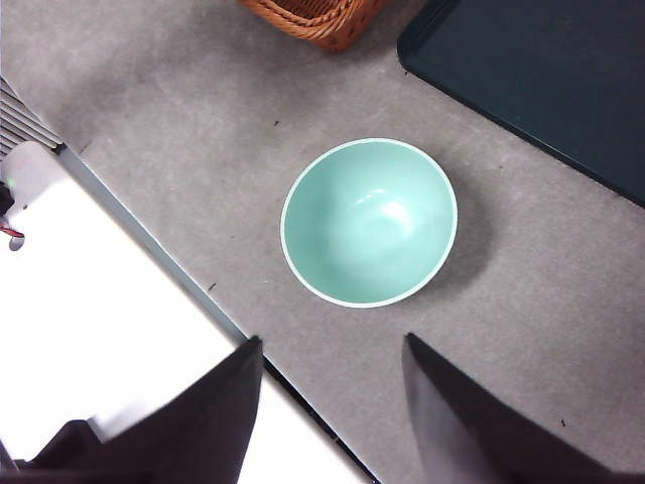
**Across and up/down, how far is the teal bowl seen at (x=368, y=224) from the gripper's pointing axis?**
0.029m to the right, 0.045m down

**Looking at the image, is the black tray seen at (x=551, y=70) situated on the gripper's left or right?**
right

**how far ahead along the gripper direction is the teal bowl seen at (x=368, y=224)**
0.232m

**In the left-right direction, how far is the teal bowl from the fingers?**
0.029m to the right

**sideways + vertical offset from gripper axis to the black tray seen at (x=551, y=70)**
0.171m to the right, 0.067m up

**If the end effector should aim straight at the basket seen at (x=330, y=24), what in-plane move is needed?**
0.001m to the left, 0.100m up

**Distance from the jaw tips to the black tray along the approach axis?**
0.273m

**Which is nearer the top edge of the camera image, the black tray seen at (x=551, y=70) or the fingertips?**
the black tray seen at (x=551, y=70)

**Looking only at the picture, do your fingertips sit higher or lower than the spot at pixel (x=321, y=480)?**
higher

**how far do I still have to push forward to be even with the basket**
0.288m

